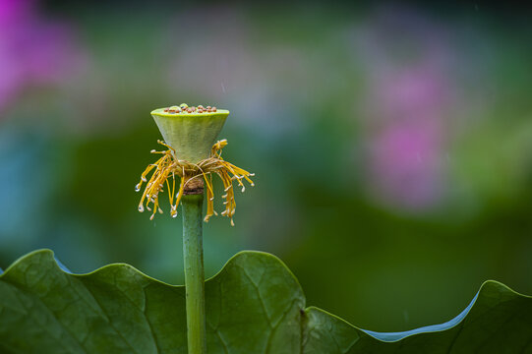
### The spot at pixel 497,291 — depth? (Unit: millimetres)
About 605mm from the camera.

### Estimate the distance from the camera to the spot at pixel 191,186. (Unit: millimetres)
Estimated at 526mm.

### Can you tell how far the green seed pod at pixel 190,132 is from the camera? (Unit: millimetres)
I'd estimate 524mm.

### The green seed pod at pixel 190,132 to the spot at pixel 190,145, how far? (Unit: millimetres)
It's about 9mm.

